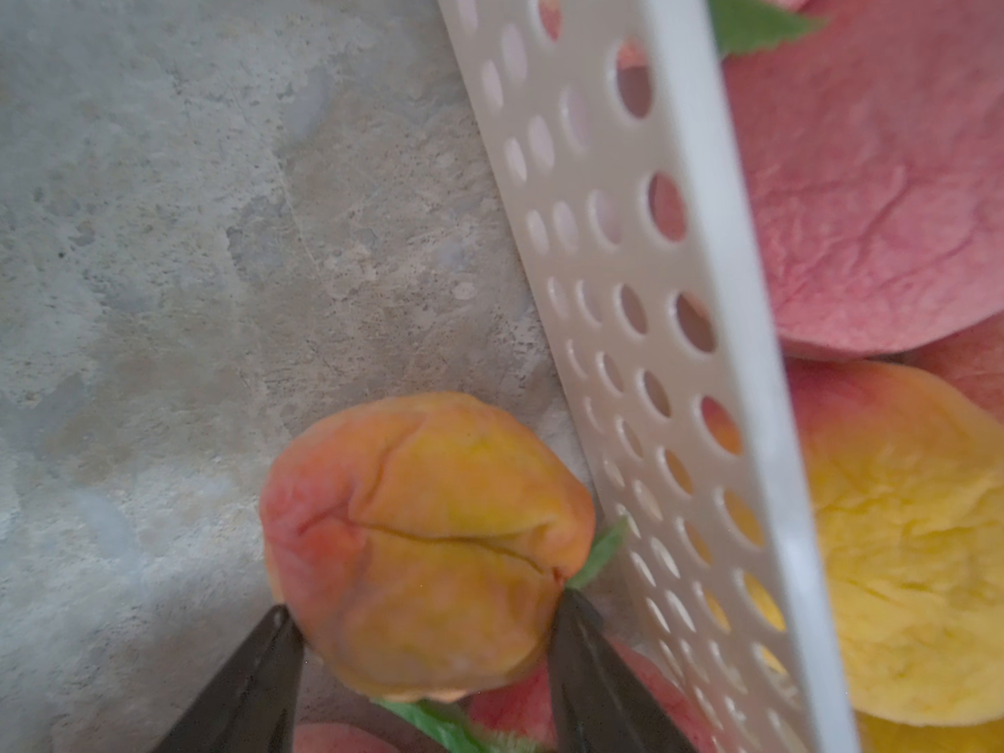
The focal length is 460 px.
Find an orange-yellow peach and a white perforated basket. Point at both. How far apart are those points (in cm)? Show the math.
Orange-yellow peach: pixel (427, 518), depth ≈ 8.4 cm
White perforated basket: pixel (653, 305), depth ≈ 6.5 cm
Gap across the image ≈ 4.7 cm
Depth gap = 8.4 - 6.5 = 1.9 cm
Straight-line distance = √(gap across the image² + depth gap²) = √(4.7² + 1.9²) = 5.1 cm
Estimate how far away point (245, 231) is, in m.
0.113
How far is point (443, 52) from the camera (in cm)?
11.2
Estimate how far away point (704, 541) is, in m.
0.081
